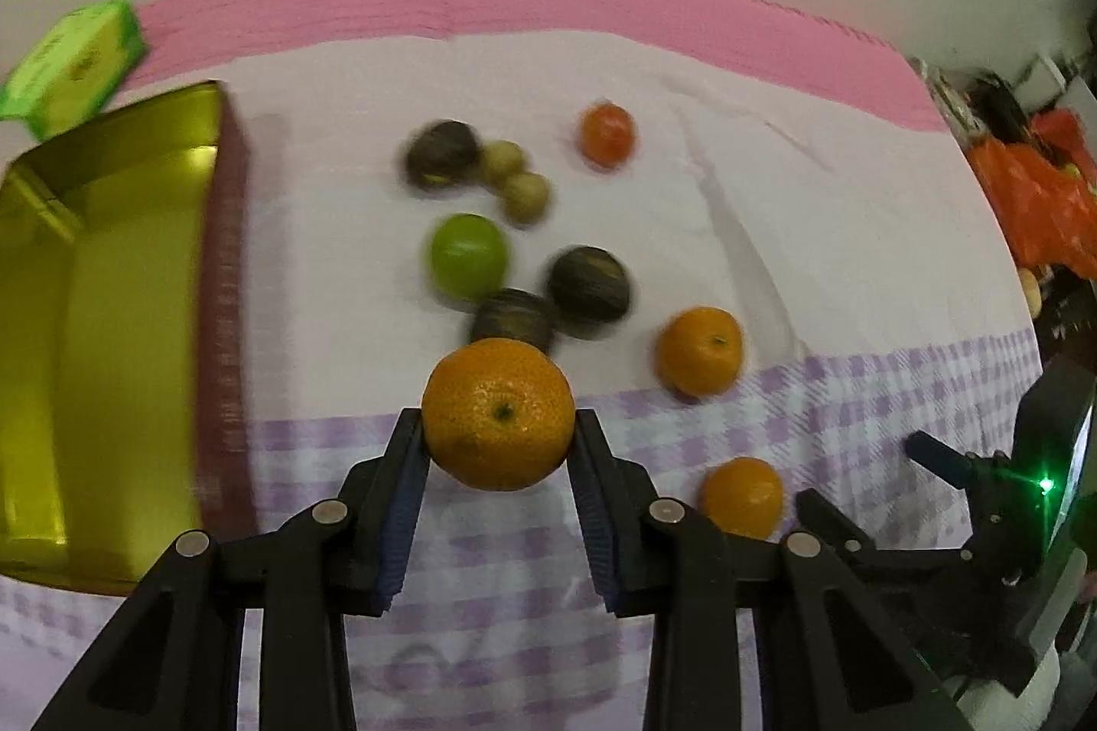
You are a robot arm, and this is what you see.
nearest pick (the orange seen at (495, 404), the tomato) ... The orange
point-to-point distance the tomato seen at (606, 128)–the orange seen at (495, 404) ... 179 millimetres
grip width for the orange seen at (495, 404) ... 38 millimetres
